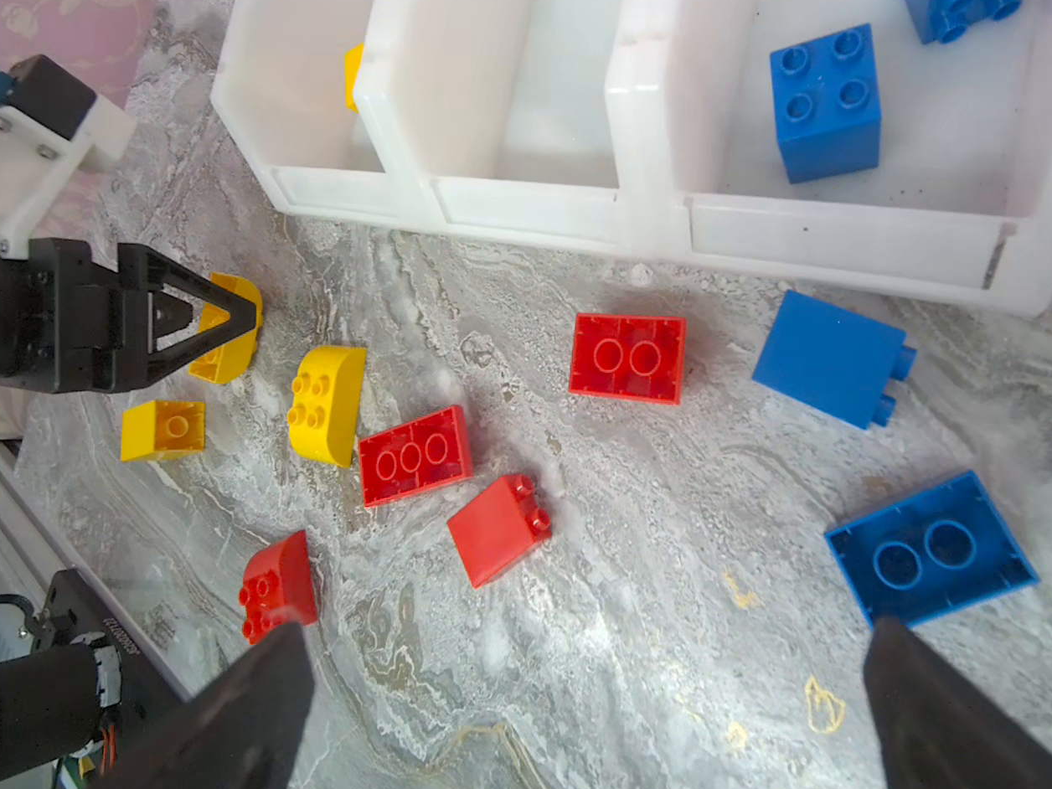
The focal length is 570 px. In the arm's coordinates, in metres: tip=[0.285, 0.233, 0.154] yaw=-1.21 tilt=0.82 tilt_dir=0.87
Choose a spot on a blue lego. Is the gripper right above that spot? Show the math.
Blue lego: at (932, 545)
Where the gripper would land: (746, 547)
Offset right in the picture ~ 0.061 m
Offset up in the picture ~ 0.006 m
Picture right, in the arm's axes = (cos(yaw), sin(yaw)) = (cos(-1.21), sin(-1.21)) = (0.353, -0.936)
Picture up, in the arm's axes = (-sin(yaw), cos(yaw)) = (0.936, 0.353)
Move = offset right * picture right + offset up * picture up = 0.061 * (0.353, -0.936) + 0.006 * (0.936, 0.353) = (0.027, -0.055) m
Target = tip + move = (0.285, 0.233) + (0.027, -0.055) = (0.312, 0.178) m
Distance to move = sqrt(0.027**2 + (-0.055)**2) = 0.061 m
Lined up (within 0.02 m)? 0.061 >= 0.02, so no
